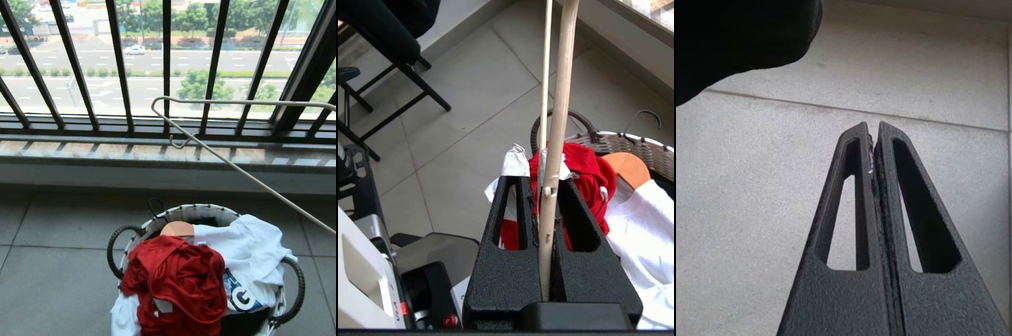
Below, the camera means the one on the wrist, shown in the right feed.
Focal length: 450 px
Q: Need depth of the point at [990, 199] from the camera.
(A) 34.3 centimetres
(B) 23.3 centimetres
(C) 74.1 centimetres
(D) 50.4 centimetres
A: (C)
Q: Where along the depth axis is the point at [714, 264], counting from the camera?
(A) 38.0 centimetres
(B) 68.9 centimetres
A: (B)
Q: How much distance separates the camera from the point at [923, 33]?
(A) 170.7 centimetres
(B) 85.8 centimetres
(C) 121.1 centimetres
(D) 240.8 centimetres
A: (B)
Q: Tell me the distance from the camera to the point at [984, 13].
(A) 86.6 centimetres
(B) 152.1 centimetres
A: (A)
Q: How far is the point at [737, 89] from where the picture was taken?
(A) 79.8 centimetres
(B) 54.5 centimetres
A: (A)
